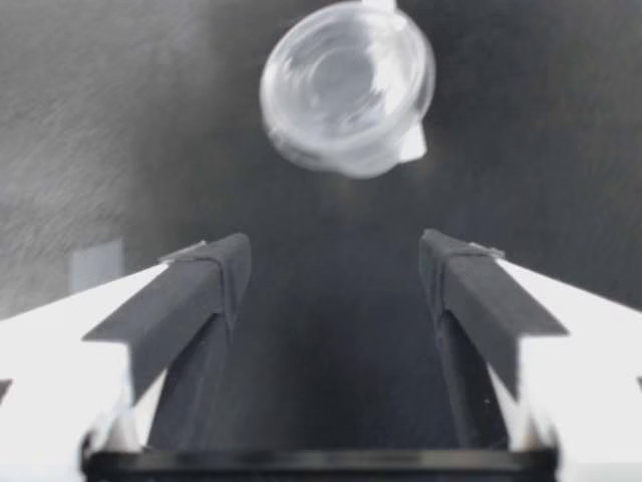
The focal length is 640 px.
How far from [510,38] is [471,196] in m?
0.054

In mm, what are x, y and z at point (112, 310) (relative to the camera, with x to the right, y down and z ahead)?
(-26, 8, 81)

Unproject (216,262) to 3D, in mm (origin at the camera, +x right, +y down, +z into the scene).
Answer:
(-17, 2, 105)

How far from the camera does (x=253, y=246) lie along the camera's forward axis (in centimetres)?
19.7

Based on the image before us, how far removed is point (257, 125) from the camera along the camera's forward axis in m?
0.210

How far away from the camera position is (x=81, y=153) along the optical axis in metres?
0.224

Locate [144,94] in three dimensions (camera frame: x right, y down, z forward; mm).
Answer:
(-61, -55, 225)

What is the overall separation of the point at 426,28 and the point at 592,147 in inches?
2.60

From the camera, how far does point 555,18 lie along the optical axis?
19.6 cm

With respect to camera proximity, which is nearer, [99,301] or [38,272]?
[99,301]

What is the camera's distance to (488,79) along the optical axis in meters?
0.195

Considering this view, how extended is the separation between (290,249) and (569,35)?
10.6cm

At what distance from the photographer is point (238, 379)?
0.602 feet

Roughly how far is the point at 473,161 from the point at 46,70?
0.164 metres

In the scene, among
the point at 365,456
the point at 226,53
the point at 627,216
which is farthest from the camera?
the point at 226,53

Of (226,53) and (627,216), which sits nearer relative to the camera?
(627,216)

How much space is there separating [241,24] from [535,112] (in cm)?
10.6

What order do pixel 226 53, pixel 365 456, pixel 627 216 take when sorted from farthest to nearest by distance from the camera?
pixel 226 53 > pixel 627 216 > pixel 365 456

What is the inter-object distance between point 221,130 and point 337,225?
2.13 inches

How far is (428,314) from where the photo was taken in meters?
0.176

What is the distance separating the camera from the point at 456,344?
105mm

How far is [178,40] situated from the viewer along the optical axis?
230 mm
